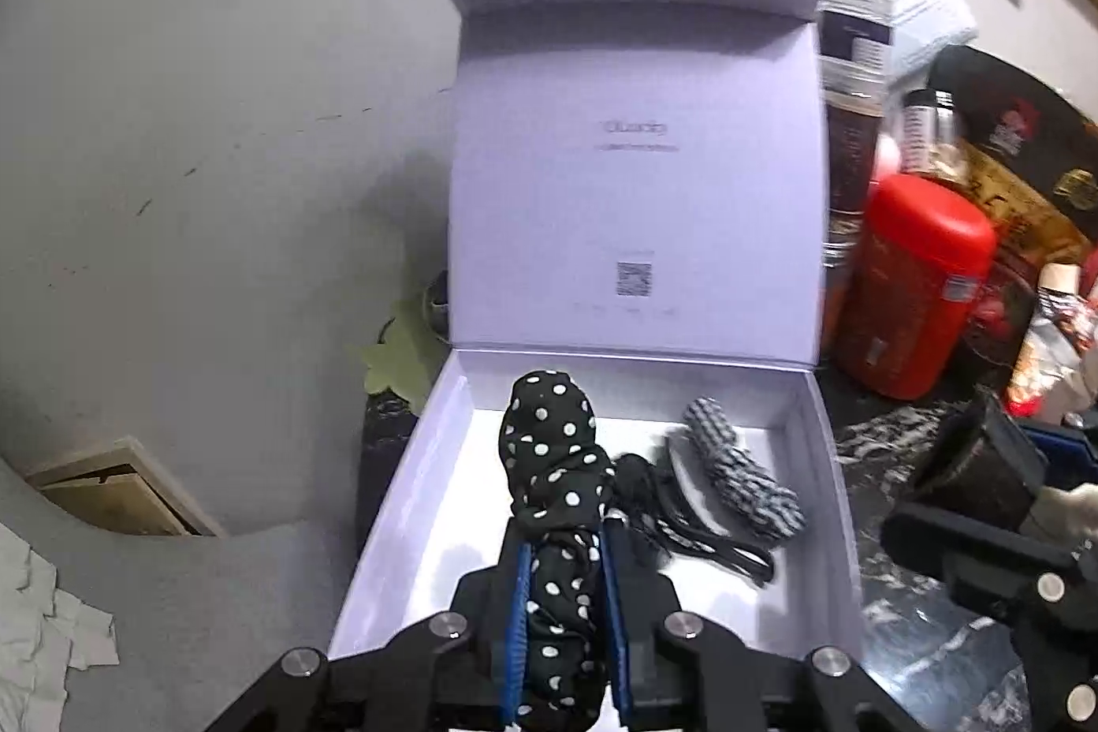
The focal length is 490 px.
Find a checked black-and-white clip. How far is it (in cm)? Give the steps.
Pixel: (739, 472)
Edges: (715, 492), (754, 459)
Span in pixels = sqrt((754 - 715)**2 + (492 - 459)**2) = 51 px
Real span ~ 2.8 cm
Distance = focal length * real span / span in pixels = 490 * 2.8 / 51 = 26.9 cm
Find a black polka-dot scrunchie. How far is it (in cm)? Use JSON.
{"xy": [554, 464], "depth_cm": 12.2}
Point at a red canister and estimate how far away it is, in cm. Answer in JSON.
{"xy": [913, 291], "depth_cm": 25.4}
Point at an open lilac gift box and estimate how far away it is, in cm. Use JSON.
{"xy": [834, 496], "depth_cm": 21.4}
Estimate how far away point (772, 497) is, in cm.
23.7
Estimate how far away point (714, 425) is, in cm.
27.0
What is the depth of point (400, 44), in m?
0.283
